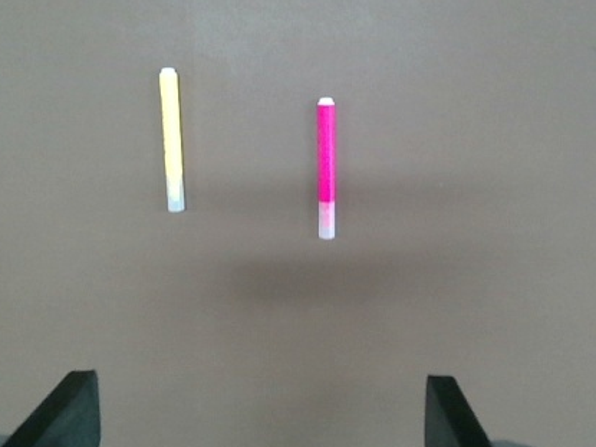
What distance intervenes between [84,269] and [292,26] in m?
0.309

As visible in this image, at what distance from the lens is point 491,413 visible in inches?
23.20

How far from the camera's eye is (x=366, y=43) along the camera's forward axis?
0.498 m

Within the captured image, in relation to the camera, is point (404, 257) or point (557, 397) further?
point (557, 397)

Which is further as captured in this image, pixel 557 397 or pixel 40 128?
pixel 557 397

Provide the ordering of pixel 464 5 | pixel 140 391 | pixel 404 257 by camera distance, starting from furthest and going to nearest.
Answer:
1. pixel 140 391
2. pixel 404 257
3. pixel 464 5

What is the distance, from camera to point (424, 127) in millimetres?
516

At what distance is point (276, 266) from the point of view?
0.550 metres

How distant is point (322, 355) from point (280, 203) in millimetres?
163

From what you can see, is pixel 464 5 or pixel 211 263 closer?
pixel 464 5

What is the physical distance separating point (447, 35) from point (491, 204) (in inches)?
6.56

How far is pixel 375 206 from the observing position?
53.5 cm

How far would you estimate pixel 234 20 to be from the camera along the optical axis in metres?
0.493

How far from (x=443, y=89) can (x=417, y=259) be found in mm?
165

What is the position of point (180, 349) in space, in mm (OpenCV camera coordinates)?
(-119, 127, 572)

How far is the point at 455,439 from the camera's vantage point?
0.397ft

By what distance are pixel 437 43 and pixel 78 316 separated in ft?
1.435

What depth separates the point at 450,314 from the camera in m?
0.562

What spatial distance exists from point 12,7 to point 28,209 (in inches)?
7.36

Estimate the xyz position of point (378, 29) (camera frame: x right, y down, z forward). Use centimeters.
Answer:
(7.3, -17.7, 49.4)

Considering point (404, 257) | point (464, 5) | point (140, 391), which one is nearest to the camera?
point (464, 5)

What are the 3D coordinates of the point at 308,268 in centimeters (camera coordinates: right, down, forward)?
(1.0, 4.3, 55.0)

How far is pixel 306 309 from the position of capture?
1.841ft
